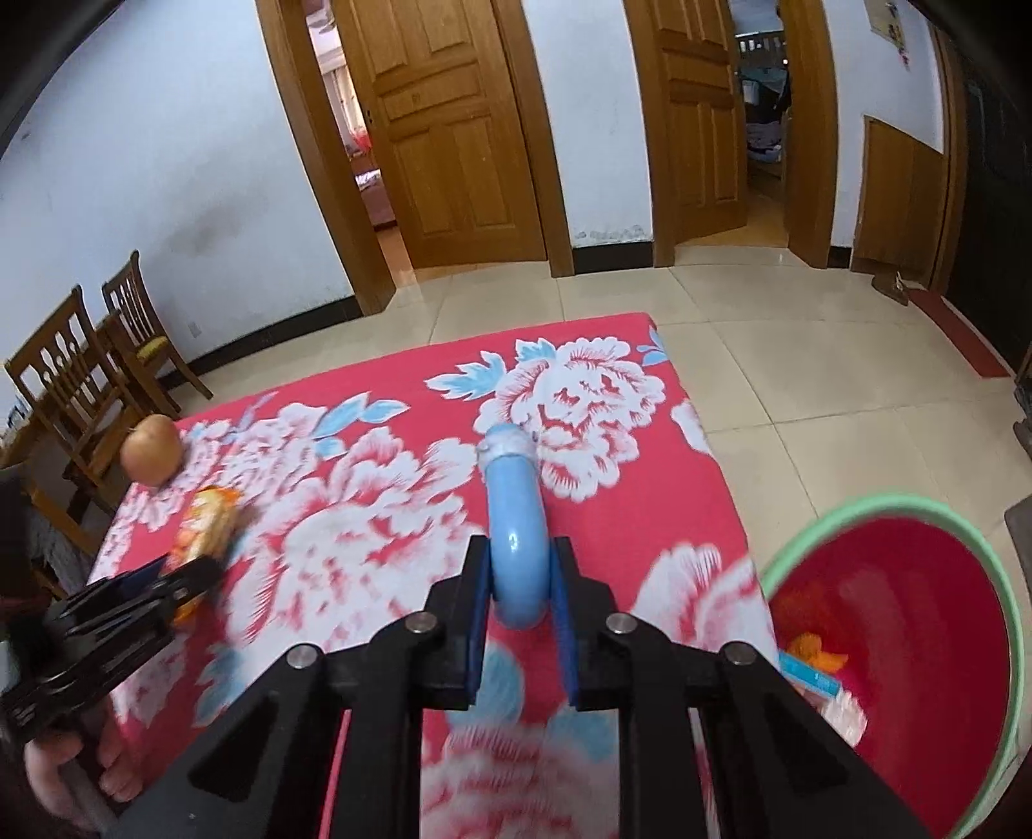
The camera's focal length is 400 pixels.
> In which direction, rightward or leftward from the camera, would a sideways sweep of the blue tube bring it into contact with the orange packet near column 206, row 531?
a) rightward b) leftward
b
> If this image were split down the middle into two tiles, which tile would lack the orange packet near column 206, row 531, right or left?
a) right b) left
a
